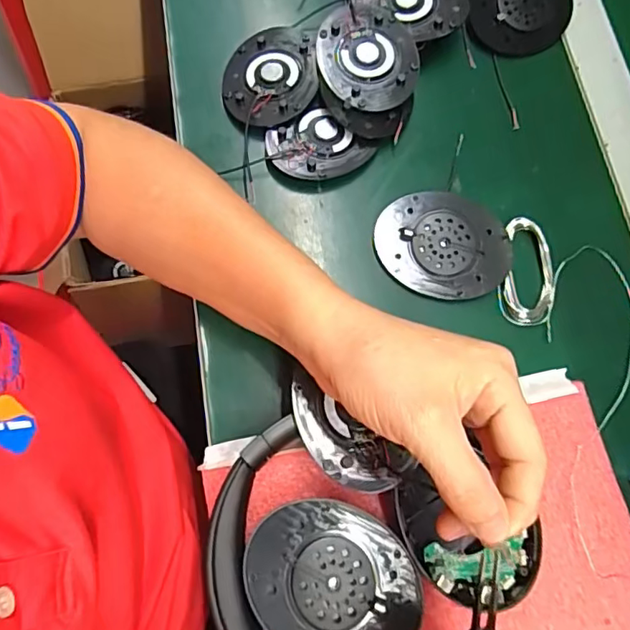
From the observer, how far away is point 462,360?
0.236 metres

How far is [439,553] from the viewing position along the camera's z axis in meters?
0.299

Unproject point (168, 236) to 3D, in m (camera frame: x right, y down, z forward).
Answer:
(-0.080, -0.043, 0.289)

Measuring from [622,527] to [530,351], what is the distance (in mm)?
108

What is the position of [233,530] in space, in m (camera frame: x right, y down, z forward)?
(-0.043, 0.111, 0.289)

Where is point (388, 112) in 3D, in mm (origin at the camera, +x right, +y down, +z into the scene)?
(50, -138, 361)

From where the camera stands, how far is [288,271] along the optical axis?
0.261m

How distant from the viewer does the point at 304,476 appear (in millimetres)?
320

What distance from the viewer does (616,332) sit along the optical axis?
1.166ft

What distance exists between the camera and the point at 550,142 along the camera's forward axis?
386 millimetres

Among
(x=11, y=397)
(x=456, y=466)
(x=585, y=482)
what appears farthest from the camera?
(x=585, y=482)

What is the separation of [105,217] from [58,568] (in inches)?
7.27

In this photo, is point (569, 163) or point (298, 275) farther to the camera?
point (569, 163)

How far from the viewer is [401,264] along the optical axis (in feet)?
1.155

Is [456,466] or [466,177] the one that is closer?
[456,466]

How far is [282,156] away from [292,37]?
0.097 m

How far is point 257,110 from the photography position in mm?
360

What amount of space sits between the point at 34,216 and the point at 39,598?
17.9 centimetres

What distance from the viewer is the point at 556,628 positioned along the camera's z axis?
31.5cm

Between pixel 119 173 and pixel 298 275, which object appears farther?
pixel 119 173

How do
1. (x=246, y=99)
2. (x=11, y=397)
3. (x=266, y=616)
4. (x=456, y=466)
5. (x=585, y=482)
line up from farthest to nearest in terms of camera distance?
(x=246, y=99) > (x=585, y=482) > (x=266, y=616) > (x=11, y=397) > (x=456, y=466)

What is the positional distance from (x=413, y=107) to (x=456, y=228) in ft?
0.295

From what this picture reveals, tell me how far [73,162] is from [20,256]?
59mm
